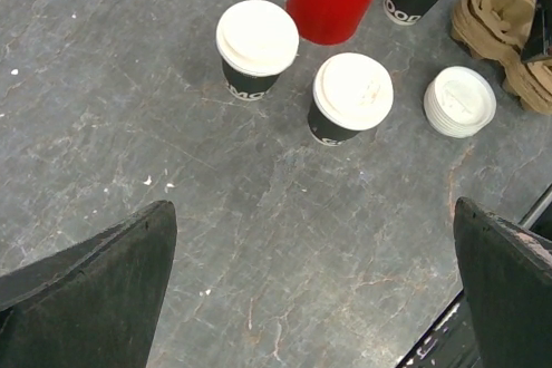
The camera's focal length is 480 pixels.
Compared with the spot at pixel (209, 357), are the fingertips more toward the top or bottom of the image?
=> top
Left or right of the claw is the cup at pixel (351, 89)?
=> right
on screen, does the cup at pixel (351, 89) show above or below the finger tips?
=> above
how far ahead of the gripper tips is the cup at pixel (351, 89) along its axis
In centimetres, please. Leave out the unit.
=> 30.0
